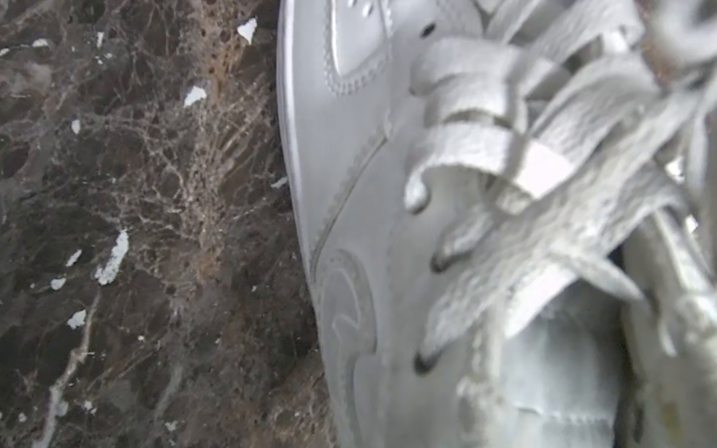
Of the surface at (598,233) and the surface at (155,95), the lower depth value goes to the surface at (598,233).
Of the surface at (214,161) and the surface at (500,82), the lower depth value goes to the surface at (500,82).
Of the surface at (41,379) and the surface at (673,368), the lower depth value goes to the surface at (673,368).
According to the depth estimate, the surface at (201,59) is 17.7 centimeters from the camera.
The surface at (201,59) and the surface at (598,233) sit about 15.2 centimeters from each other.
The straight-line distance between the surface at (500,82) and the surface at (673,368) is 4.6 centimeters.
